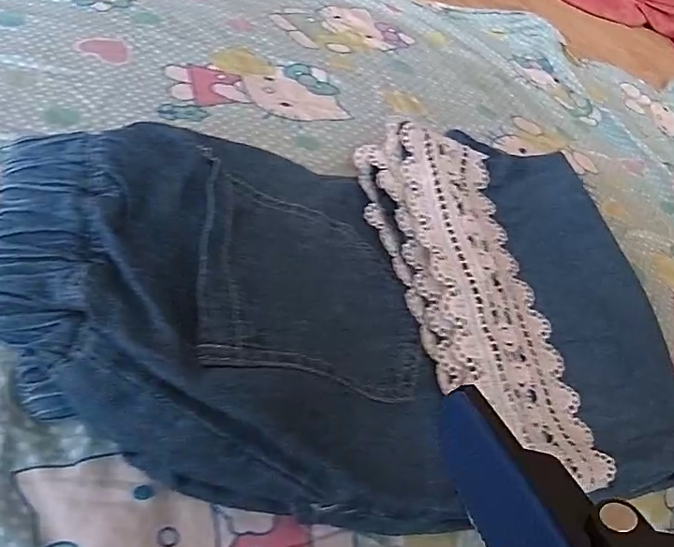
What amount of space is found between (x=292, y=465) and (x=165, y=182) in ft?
0.367

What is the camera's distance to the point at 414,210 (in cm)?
28.2

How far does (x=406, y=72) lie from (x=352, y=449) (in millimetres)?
349

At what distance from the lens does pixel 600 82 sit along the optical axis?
2.038ft

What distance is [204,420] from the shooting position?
171mm

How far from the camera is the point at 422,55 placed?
1.592 feet

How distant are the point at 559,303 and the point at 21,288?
0.838 ft

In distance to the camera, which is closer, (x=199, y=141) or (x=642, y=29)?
(x=199, y=141)

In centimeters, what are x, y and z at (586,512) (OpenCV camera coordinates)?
(4.0, 3.6, 7.8)

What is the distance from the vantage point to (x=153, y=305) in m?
0.172

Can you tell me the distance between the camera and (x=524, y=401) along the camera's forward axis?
9.35 inches

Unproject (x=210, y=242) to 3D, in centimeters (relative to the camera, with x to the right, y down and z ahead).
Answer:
(-4.5, -1.1, 20.3)

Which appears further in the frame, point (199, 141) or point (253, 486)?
point (199, 141)

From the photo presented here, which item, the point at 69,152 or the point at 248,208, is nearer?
the point at 69,152

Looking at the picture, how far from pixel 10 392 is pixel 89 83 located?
21.2 centimetres

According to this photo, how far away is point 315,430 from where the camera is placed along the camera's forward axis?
0.605 ft

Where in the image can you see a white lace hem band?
[472,287]

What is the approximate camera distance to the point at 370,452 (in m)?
0.199
